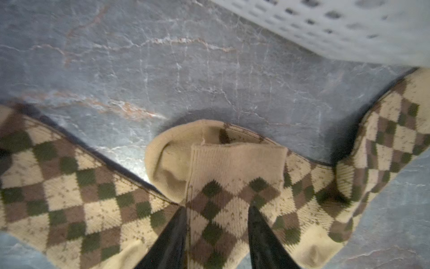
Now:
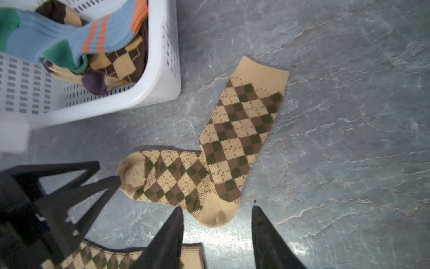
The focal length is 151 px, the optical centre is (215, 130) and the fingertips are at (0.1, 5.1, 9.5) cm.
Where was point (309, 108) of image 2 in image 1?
out of view
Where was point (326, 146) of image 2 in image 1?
[420, 203]
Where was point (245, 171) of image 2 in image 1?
[361, 209]
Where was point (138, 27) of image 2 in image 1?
out of view
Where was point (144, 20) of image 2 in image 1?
out of view
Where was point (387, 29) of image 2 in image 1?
out of view
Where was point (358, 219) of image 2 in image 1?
[401, 262]
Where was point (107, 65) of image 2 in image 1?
out of view
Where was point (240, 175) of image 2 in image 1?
[357, 214]
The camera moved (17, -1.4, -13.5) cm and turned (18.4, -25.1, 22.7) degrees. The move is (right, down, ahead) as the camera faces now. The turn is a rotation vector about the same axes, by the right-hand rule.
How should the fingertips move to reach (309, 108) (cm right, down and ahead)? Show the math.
Same point in image 1: out of view, so can't triangulate
Estimated depth ≈ 18.1 cm
Right of the camera ≈ 11.2 cm
Down from the camera ≈ -2.5 cm
From the fingertips = (right, down, depth) - fingertips = (11.2, -2.5, 18.1) - (0.1, 5.1, 9.5) = (11.1, -7.6, 8.6) cm
Between the fingers? no
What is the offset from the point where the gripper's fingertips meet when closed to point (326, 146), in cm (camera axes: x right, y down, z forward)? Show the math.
Same point in image 1: (420, 203)
Lens distortion: small
Without the rotation = (420, 203) rotated by (-18.4, 25.1, -22.7) degrees = (1492, 164)
Parallax in x = 1492 - 326 = 1166 px
Pixels from centre = 1492 - 215 = 1277 px
Depth = (focal length * move right - pixels from centre * move ahead) / parallax = (151 * 17 - 1277 * (-13.5)) / 1166 = (2567 - (-17239.5)) / 1166 = 19806.5 / 1166 = 17.0 cm
Right of the camera = (x - centre x) * depth / focal length = (326 - 215) * 17.0 / 151 = 12.5 cm
Down from the camera = (y - centre y) * depth / focal length = (146 - 130) * 17.0 / 151 = 1.8 cm
From the fingertips = (right, down, depth) - fingertips = (12.5, 1.8, 17.0) - (0.1, 5.1, 9.5) = (12.4, -3.3, 7.5) cm
Between the fingers? no
